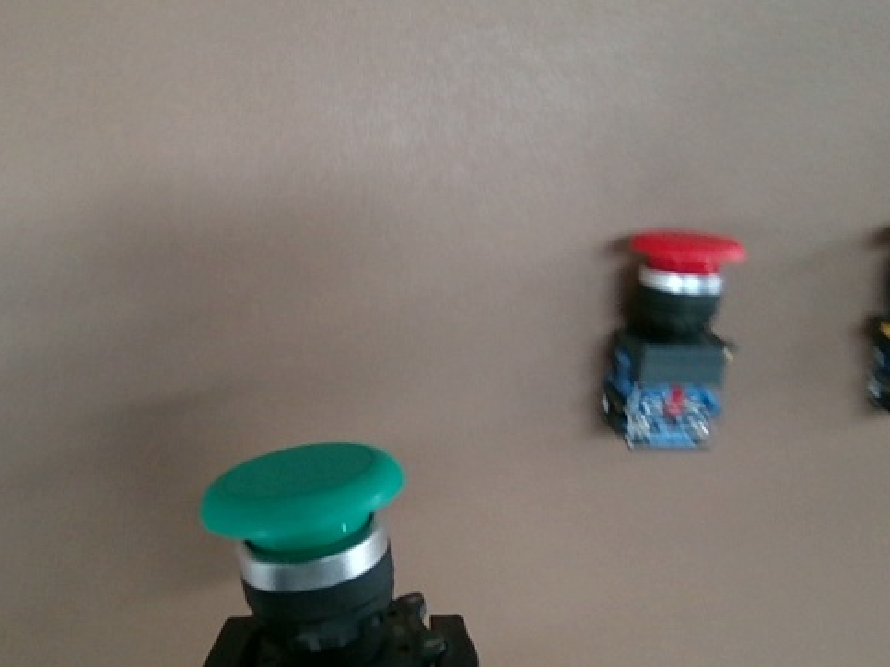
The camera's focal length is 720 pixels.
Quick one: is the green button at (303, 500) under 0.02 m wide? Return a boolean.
False
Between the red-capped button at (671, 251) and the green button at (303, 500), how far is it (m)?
0.172
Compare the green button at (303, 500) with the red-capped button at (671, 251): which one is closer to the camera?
green button
